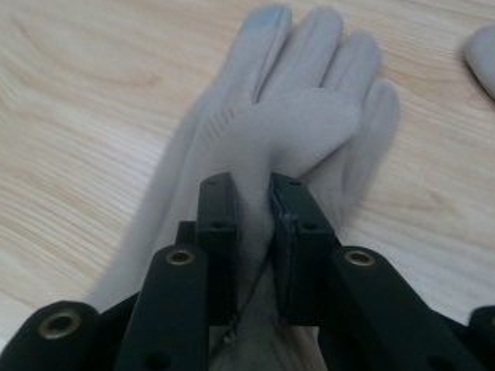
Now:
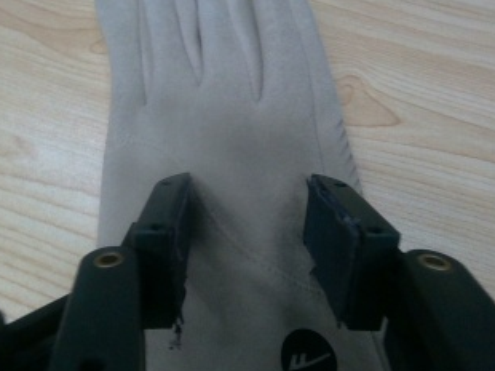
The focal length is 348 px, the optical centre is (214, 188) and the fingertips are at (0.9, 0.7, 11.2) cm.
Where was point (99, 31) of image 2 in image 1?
[469, 84]
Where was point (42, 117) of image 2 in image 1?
[449, 172]
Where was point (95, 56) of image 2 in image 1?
[476, 111]
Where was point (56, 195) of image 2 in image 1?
out of view
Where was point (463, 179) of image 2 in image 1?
out of view
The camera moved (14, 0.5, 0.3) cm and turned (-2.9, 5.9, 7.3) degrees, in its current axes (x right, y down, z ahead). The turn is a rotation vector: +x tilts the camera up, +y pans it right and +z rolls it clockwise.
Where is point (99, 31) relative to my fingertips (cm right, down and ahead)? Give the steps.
Same point in image 1: (469, 84)
Lens distortion: small
With the camera's turn undone = (469, 84) rotated by (2.9, -5.9, -7.3) degrees = (406, 44)
Parallax in x = 406 - 99 = 307 px
Pixels from centre = 406 - 214 = 192 px
Depth = (focal length × move right - pixels from centre × move ahead) / parallax = (348 × 14 - 192 × 0.3) / 307 = (4872 - 57.6) / 307 = 4814.4 / 307 = 15.7 cm
Right of the camera = (x - centre x) × depth / focal length = (99 - 214) × 15.7 / 348 = -5.2 cm
Down from the camera = (y - centre y) × depth / focal length = (31 - 188) × 15.7 / 348 = -7.1 cm
From the fingertips = (right, down, depth) - fingertips = (-5.2, -7.1, 15.7) - (0.9, 0.7, 11.2) = (-6.1, -7.8, 4.5) cm
Would the fingertips close on that exact spot? no
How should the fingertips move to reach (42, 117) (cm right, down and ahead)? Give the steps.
Same point in image 1: (449, 172)
Lens distortion: small
With the camera's turn undone = (449, 172) rotated by (2.9, -5.9, -7.3) degrees = (397, 130)
Parallax in x = 397 - 42 = 355 px
Pixels from centre = 397 - 214 = 183 px
Depth = (focal length × move right - pixels from centre × move ahead) / parallax = (348 × 14 - 183 × 0.3) / 355 = (4872 - 54.9) / 355 = 4817.1 / 355 = 13.6 cm
Right of the camera = (x - centre x) × depth / focal length = (42 - 214) × 13.6 / 348 = -6.7 cm
Down from the camera = (y - centre y) × depth / focal length = (117 - 188) × 13.6 / 348 = -2.8 cm
From the fingertips = (right, down, depth) - fingertips = (-6.7, -2.8, 13.6) - (0.9, 0.7, 11.2) = (-7.6, -3.5, 2.4) cm
Would the fingertips close on that exact spot? no
